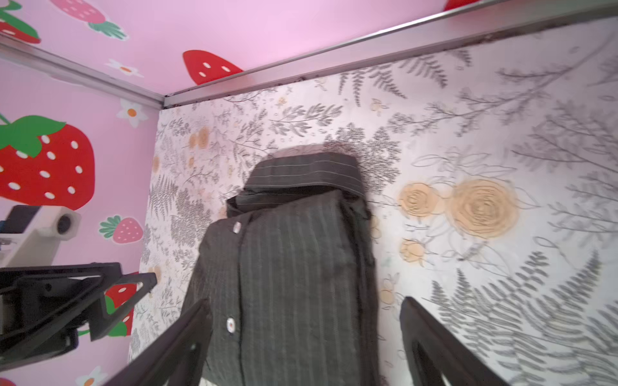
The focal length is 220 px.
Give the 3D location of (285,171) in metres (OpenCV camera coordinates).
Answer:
(-0.021, -0.017, 0.228)

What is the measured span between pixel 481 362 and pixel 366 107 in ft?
0.632

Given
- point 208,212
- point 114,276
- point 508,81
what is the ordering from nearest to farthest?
point 508,81 → point 114,276 → point 208,212

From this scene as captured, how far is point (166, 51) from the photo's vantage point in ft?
1.162

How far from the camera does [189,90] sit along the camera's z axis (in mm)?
459

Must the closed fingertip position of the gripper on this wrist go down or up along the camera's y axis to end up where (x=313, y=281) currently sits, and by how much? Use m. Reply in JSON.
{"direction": "down", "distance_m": 0.022}

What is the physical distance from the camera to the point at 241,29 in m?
0.274

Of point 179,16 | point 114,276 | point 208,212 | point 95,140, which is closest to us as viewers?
point 114,276

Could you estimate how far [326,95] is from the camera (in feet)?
0.792

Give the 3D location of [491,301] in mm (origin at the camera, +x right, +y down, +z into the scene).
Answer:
(127, 72, 147)

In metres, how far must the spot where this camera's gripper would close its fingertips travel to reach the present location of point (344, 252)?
0.084

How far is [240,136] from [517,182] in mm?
311

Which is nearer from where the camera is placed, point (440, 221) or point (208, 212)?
point (440, 221)

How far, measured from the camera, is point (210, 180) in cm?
37.0

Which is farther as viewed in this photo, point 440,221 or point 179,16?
point 179,16

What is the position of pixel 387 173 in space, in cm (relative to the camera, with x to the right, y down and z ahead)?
(7.4, -1.3, 19.5)

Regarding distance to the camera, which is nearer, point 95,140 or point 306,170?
point 306,170

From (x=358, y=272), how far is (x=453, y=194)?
91 mm

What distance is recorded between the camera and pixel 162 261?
0.458 metres

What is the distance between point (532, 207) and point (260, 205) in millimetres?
224

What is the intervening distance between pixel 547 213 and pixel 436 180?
0.207 feet

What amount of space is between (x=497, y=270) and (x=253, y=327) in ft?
0.640

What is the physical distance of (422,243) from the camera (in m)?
0.174

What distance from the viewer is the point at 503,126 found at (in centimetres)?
15.0

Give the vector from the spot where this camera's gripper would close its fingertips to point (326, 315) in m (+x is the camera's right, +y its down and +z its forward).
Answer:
(0.018, 0.043, 0.077)

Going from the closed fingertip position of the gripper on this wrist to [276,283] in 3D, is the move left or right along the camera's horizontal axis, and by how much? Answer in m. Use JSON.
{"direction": "left", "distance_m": 0.024}

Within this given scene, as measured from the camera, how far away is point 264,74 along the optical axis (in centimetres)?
31.0
